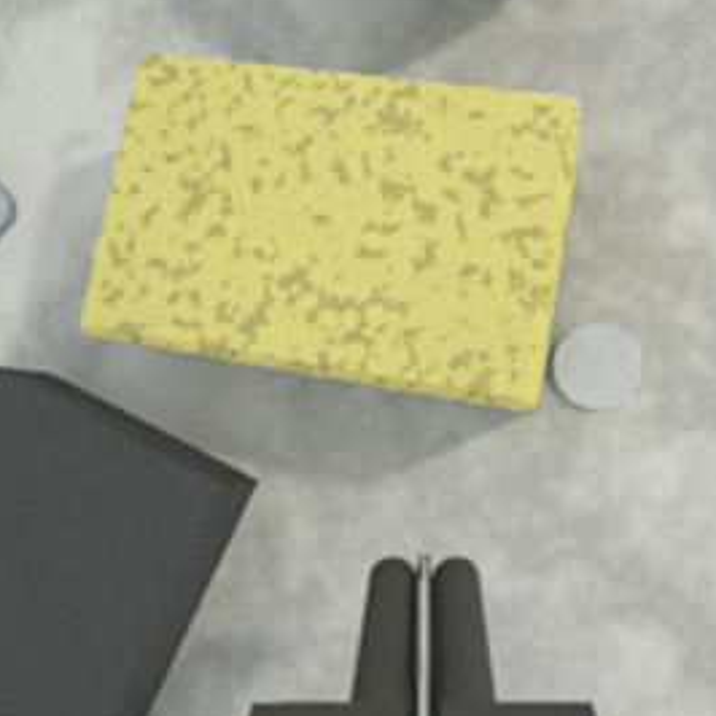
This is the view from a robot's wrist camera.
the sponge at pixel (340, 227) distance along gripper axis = 3.4 centimetres
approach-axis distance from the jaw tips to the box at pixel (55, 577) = 3.7 centimetres
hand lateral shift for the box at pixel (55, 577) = left by 8.5 centimetres
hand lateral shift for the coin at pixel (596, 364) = right by 4.1 centimetres
